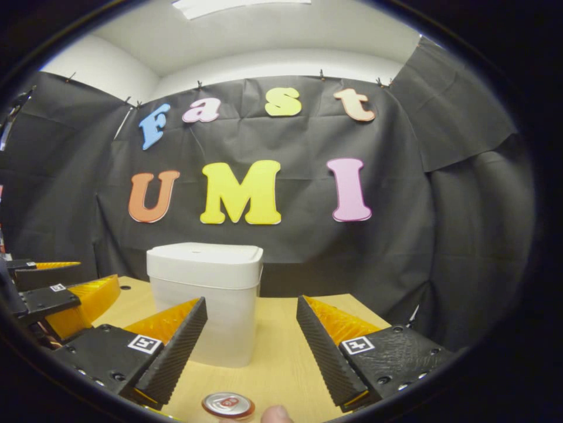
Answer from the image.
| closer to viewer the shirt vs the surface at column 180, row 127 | Can't see any shirt |
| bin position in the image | column 211, row 312 |
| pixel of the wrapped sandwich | Not in view |
